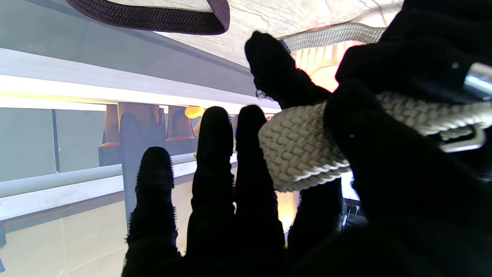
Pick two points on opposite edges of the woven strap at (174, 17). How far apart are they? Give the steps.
True span ≈ 18.4 cm
Edges: (90, 17), (229, 17)
Span in the image = 229 − 90 = 139 px
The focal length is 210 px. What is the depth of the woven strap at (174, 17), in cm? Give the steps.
Distance = focal length × true span / span in the image = 210 × 18.4 / 139 = 27.8 cm
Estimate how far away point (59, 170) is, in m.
0.284
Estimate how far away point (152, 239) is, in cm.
10.0
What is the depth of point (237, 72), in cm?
61.7
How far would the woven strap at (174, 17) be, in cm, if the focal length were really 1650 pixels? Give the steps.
Distance = focal length × true span / span in the image = 1650 × 18.4 / 139 = 218.4 cm
